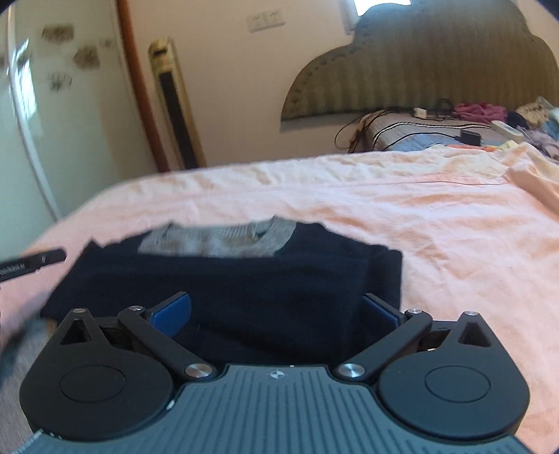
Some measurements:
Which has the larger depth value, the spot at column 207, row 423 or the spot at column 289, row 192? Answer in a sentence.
I'd go with the spot at column 289, row 192.
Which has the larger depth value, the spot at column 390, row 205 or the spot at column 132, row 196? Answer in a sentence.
I'd go with the spot at column 132, row 196.
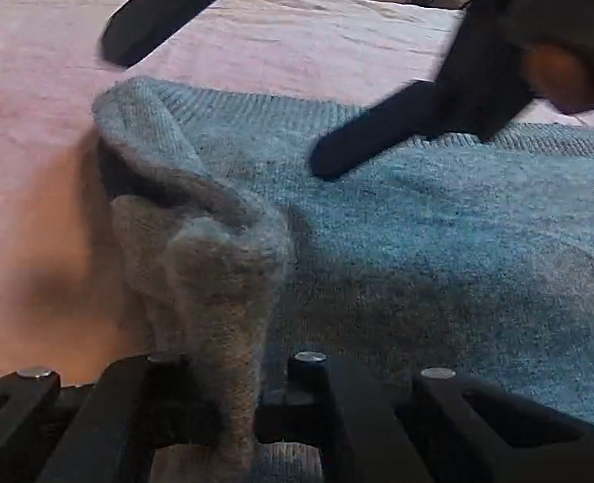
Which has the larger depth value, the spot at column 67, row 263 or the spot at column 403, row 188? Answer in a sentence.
I'd go with the spot at column 403, row 188.
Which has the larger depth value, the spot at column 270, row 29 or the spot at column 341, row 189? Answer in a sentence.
I'd go with the spot at column 270, row 29.
